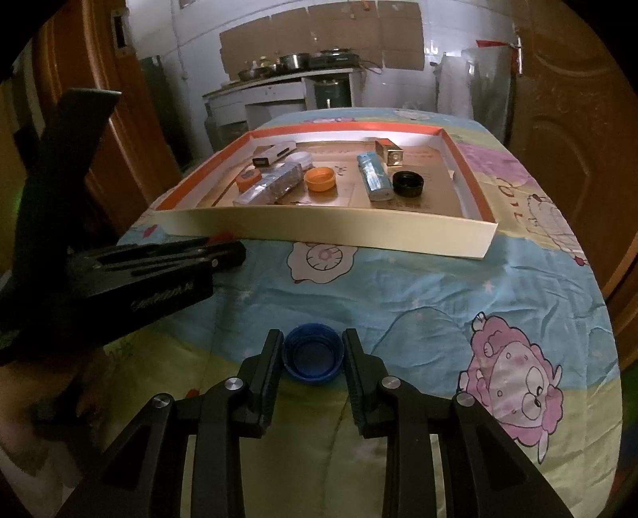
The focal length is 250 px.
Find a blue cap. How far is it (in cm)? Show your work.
Pixel: (313, 356)
Endpoints: (313, 322), (313, 384)
Span in the image = 384 - 322 = 62 px
Actual span ≈ 3.1 cm
Distance from the camera = focal length × actual span / span in the image = 250 × 3.1 / 62 = 12.5 cm
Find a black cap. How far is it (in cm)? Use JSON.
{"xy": [408, 183], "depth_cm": 21.5}
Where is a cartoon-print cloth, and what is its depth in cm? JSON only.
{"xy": [419, 295], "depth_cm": 13.9}
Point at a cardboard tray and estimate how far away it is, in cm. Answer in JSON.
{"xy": [331, 231], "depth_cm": 17.2}
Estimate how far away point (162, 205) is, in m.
0.219
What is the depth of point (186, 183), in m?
0.248
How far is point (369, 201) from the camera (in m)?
0.211
